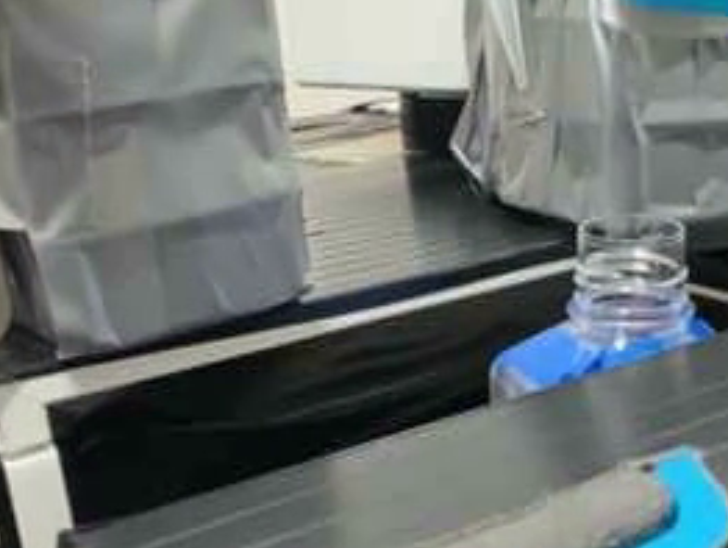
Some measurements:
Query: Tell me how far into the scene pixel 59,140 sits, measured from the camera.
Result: around 37.5 cm
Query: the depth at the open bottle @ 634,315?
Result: around 36.1 cm
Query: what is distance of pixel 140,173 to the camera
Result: around 38.6 cm
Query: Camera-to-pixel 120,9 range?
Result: around 37.7 cm
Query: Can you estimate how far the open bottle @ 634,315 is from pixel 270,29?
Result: around 14.9 cm
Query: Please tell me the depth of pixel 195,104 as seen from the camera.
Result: around 39.2 cm
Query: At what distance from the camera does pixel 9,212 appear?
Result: around 37.2 cm
